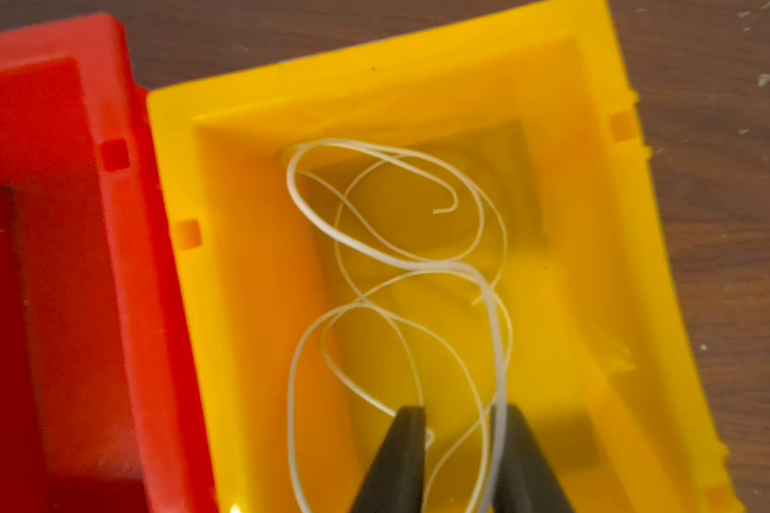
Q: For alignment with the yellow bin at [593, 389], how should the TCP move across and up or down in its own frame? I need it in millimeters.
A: 61 mm to the right / 46 mm down
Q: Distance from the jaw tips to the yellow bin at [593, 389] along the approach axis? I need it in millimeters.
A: 50 mm
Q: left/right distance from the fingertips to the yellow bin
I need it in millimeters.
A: 61 mm to the right
